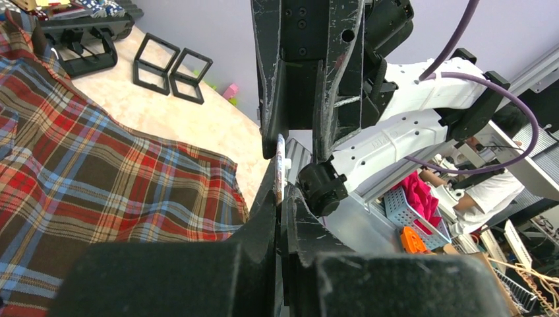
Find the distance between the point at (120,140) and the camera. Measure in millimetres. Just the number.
416
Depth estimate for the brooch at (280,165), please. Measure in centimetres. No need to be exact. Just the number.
13
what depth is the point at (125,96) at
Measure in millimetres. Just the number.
510
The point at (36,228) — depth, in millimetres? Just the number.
291
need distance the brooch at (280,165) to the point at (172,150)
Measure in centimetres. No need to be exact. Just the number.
40
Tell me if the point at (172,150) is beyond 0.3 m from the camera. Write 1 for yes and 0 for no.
1
